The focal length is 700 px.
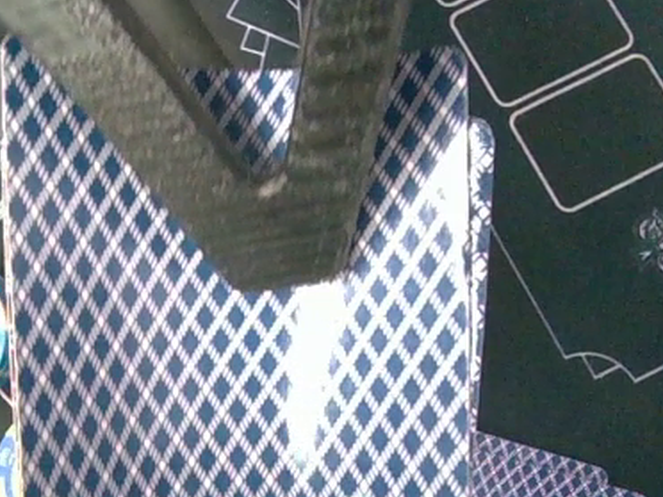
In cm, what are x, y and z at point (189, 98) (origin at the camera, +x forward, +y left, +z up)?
(7.8, 1.6, 1.7)

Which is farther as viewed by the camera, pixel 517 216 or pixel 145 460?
pixel 517 216

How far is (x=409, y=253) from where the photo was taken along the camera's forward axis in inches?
3.42

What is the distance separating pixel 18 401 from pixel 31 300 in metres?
0.01

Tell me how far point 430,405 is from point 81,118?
5.4 cm

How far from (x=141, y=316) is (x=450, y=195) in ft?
0.13

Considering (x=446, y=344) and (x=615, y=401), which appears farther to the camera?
(x=615, y=401)

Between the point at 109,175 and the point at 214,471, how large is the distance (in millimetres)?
38

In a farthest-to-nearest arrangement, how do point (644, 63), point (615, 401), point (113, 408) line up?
point (644, 63), point (615, 401), point (113, 408)

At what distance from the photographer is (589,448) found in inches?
7.72

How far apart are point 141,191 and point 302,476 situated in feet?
0.13

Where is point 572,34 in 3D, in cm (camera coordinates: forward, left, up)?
(22.2, -7.0, 6.3)

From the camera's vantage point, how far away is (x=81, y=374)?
0.08 meters

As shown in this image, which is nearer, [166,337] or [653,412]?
[166,337]

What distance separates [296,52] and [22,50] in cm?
13.9

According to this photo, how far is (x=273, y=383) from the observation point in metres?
0.08

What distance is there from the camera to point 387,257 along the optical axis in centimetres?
8.7

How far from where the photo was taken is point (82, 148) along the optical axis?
8.2 cm

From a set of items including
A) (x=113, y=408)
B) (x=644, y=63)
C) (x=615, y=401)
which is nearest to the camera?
(x=113, y=408)

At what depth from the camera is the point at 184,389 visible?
3.19 inches

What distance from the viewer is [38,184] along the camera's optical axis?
80mm

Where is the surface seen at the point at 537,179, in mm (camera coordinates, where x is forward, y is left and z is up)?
(212, -58, 19)

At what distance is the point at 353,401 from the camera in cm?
8.4
